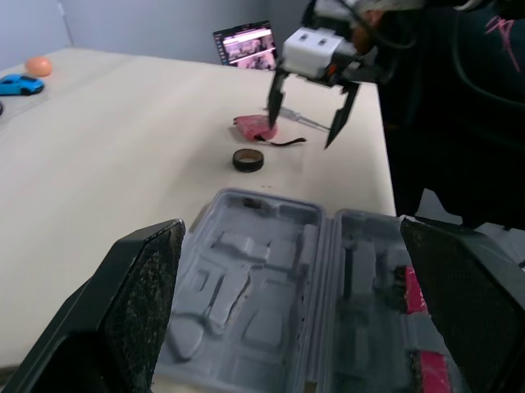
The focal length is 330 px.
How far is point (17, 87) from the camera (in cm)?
57.3
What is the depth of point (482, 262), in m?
0.066
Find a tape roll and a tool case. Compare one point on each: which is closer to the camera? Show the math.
Tape roll: pixel (248, 160), depth ≈ 41.7 cm
Tool case: pixel (296, 299), depth ≈ 25.6 cm
Comparison: 25.6 < 41.7
Answer: tool case
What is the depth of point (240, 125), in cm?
49.0
